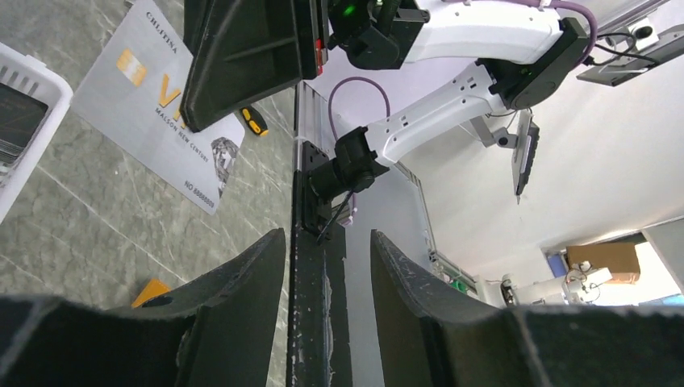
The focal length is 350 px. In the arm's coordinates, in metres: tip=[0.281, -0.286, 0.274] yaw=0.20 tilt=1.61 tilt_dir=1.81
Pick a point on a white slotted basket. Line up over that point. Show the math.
White slotted basket: at (27, 76)
Going straight down, the gripper lands at: (92, 360)
Offset right in the picture ≈ -0.159 m
Offset up in the picture ≈ 0.194 m
Picture right, in the arm's axes = (cos(yaw), sin(yaw)) = (cos(0.20), sin(0.20)) = (0.980, 0.199)
Picture up, in the arm's axes = (-sin(yaw), cos(yaw)) = (-0.199, 0.980)
Move = offset right × picture right + offset up × picture up = -0.159 × (0.980, 0.199) + 0.194 × (-0.199, 0.980) = (-0.194, 0.158) m
Goal = tip + move = (0.281, -0.286) + (-0.194, 0.158) = (0.087, -0.128) m
Length of the move = √((-0.194)² + 0.158²) = 0.250 m
Lined up already (within 0.02 m)? 0.250 ≥ 0.02, so no
